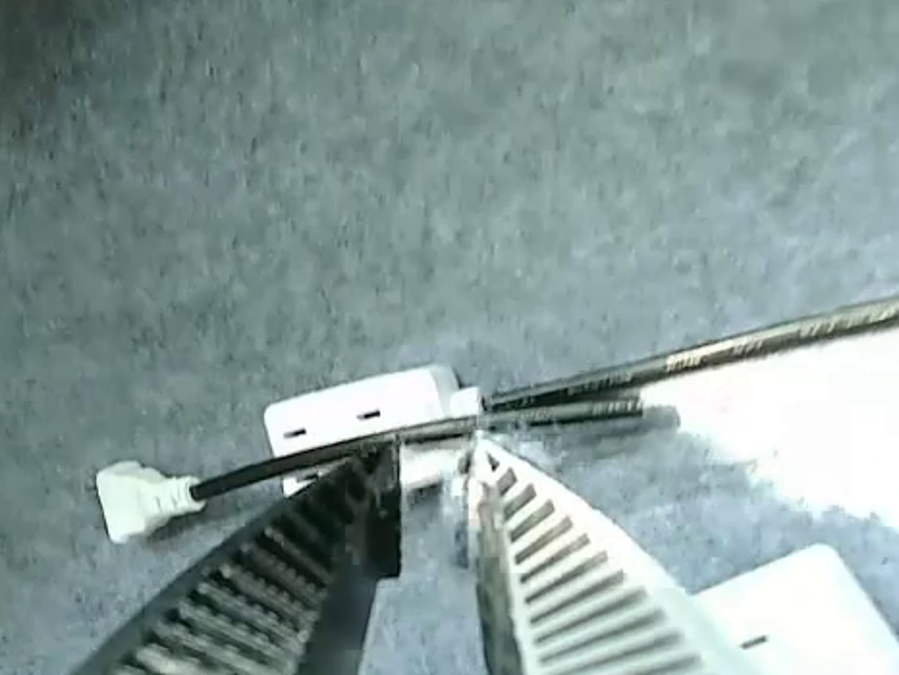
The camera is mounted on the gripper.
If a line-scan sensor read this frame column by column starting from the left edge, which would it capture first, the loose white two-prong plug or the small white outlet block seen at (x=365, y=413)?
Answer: the loose white two-prong plug
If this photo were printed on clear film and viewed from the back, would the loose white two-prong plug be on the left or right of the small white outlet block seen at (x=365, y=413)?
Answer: right
